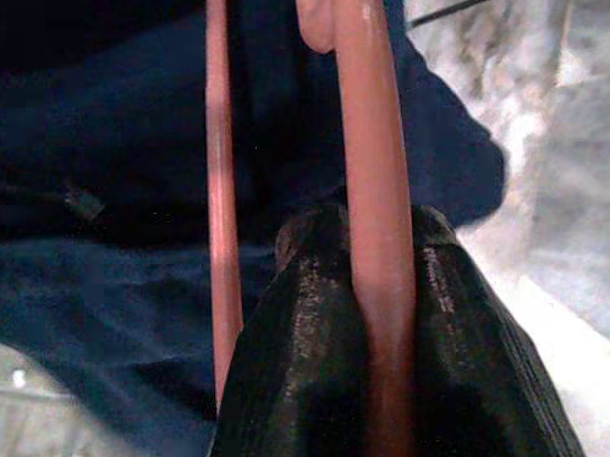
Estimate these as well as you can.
The range from the camera to the spot at (523, 91) is 0.97m.
Of the spot at (415, 251) and the spot at (539, 10), the one farther from the camera is the spot at (539, 10).
The distance from the camera to the spot at (604, 209) is 0.81m.
Measured in 3D, the distance from the spot at (523, 91) to the spot at (525, 185) is 0.22m.
Between the spot at (523, 43) and the spot at (225, 268), the nearer to the camera turns out to be the spot at (225, 268).
distance from the spot at (523, 43) to the spot at (539, 10) is roughly 0.10m
Seen from the camera, the spot at (525, 185) lies at a depth of 0.88m.
